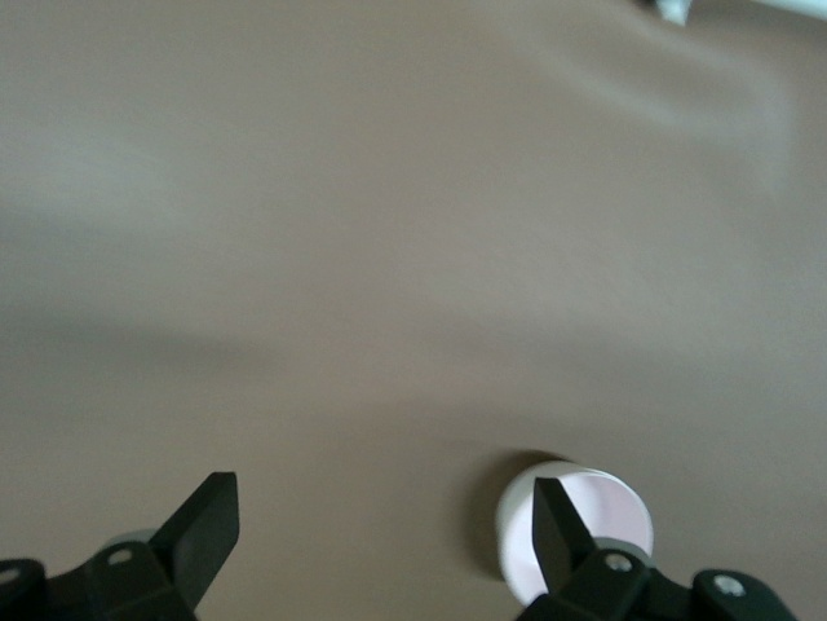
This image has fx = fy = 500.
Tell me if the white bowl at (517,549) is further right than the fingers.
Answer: yep
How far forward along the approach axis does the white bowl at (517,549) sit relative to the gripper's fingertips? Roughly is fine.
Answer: 19 cm
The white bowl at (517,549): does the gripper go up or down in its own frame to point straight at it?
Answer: down
